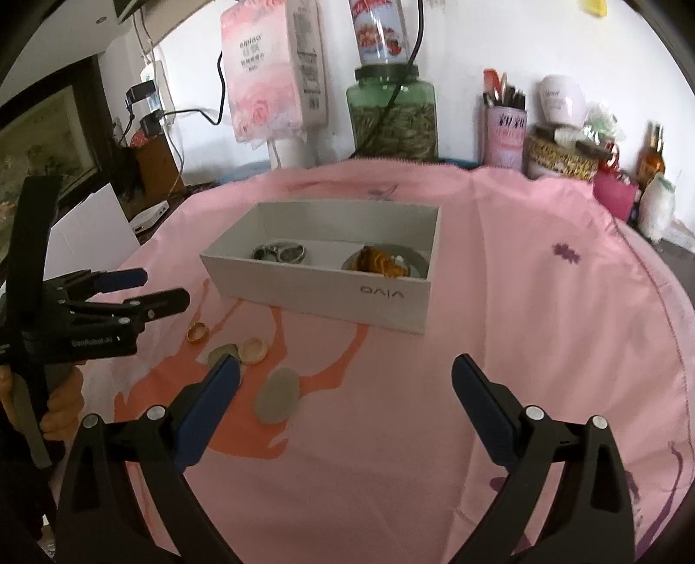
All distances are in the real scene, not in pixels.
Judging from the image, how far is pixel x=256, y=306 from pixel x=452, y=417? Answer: They're about 0.169 m apart.
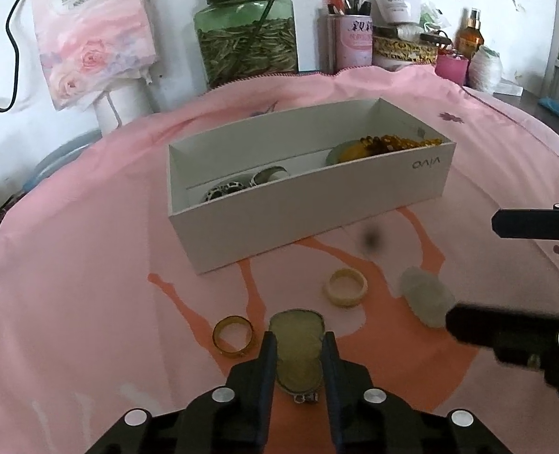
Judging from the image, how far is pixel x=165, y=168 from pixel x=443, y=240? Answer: They're about 0.238 m apart.
